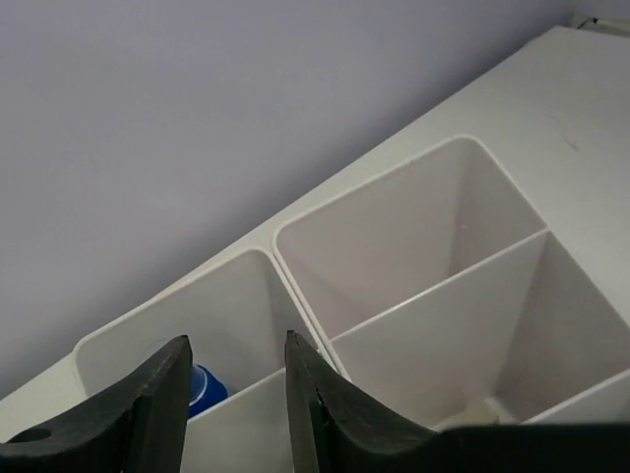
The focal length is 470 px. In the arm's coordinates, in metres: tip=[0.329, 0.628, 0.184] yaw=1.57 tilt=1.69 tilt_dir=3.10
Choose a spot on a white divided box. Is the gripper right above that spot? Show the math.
White divided box: pixel (443, 297)
Where the gripper would land: (276, 410)
Error right in the picture ≈ 0.069 m
Error up in the picture ≈ 0.028 m
Picture right, in the arm's axes = (cos(yaw), sin(yaw)) = (cos(1.57), sin(1.57)) = (0.001, 1.000)
Picture up, in the arm's axes = (-sin(yaw), cos(yaw)) = (-1.000, 0.001)
Move = error right × picture right + error up × picture up = 0.069 × (0.001, 1.000) + 0.028 × (-1.000, 0.001) = (-0.028, 0.069) m
New position = tip + move = (0.329, 0.628) + (-0.028, 0.069) = (0.301, 0.697) m
Distance to move = √((-0.028)² + 0.069²) = 0.074 m
Lined up (within 0.02 m)? 0.074 ≥ 0.02, so no
